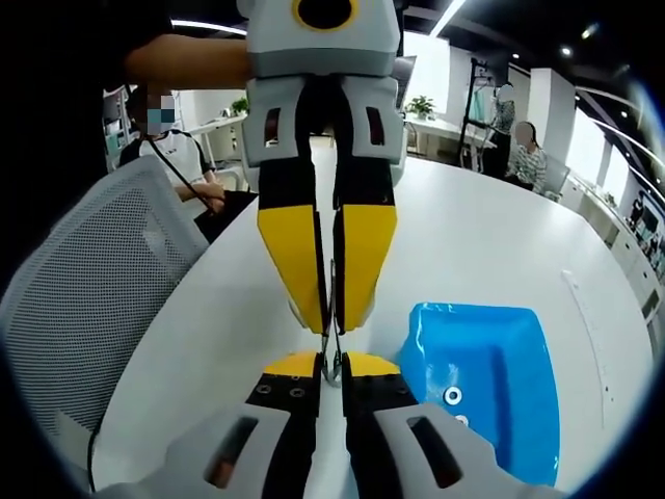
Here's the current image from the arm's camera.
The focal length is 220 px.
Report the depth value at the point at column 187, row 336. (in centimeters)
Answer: Approximately 16.4 cm.
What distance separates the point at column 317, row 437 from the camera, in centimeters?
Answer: About 11.2 cm.
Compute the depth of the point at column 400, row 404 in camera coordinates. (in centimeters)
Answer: The depth is 5.9 cm.
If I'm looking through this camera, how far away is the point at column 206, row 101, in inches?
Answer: Roughly 115.5 in.
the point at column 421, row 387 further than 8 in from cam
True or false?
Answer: false
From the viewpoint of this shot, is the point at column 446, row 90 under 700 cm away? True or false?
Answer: true
